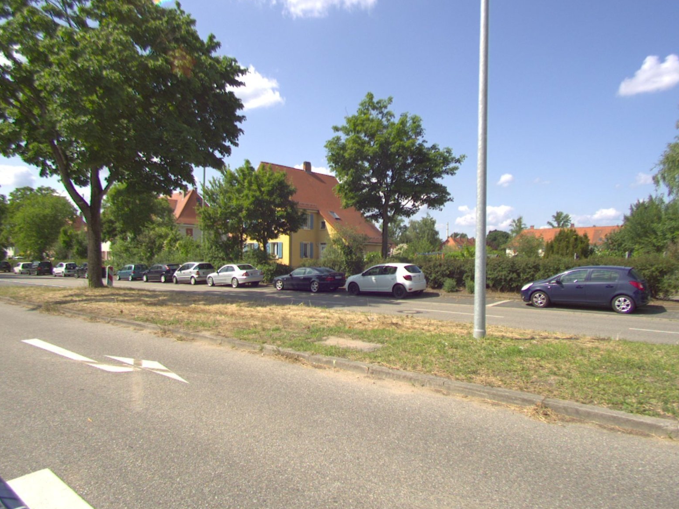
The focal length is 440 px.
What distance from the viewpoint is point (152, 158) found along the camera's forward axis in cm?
1432

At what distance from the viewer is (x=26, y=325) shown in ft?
30.8

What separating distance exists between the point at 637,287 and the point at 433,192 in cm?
1171

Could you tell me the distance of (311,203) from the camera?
43.0 meters

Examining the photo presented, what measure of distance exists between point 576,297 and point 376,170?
12.4 meters

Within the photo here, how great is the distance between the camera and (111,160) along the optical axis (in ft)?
46.0

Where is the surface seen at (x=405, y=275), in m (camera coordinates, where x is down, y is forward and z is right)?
(0.88, 19.55, 2.91)

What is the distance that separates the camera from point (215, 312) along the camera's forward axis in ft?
34.3

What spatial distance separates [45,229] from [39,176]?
4727 cm

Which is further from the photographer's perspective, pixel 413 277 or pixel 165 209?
pixel 165 209

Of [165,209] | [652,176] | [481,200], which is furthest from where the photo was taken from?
[165,209]

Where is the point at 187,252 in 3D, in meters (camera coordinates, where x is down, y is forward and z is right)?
(-0.15, 35.73, -12.47)

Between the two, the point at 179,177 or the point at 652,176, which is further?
the point at 652,176

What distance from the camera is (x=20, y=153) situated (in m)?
18.7

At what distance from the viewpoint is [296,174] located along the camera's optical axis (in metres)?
45.7

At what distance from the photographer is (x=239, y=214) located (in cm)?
2902

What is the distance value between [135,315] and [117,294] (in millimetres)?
6038

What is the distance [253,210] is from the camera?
1187 inches

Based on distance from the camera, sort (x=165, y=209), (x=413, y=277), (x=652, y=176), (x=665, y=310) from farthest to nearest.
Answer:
(x=165, y=209)
(x=652, y=176)
(x=413, y=277)
(x=665, y=310)

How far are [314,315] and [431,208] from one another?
17.9 metres

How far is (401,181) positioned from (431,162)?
1726 mm

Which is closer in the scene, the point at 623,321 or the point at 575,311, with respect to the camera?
the point at 623,321

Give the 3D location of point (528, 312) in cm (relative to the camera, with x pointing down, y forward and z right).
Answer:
(176, 1389, 593)
